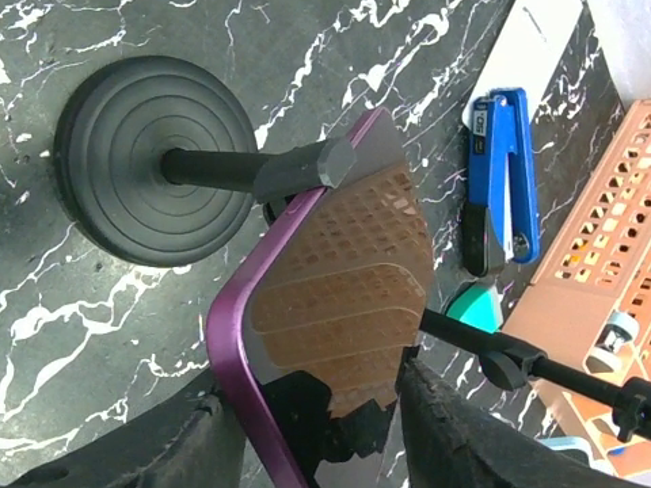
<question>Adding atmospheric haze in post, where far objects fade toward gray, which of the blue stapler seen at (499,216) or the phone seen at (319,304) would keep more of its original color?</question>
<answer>the phone</answer>
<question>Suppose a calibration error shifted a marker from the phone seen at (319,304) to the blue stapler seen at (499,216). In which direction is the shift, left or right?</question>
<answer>right</answer>
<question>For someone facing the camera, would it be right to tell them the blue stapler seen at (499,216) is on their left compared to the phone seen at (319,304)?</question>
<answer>yes</answer>
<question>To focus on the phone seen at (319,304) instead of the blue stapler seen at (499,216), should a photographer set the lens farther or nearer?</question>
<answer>nearer</answer>
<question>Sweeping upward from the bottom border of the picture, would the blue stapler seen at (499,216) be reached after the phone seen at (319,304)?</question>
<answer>yes</answer>
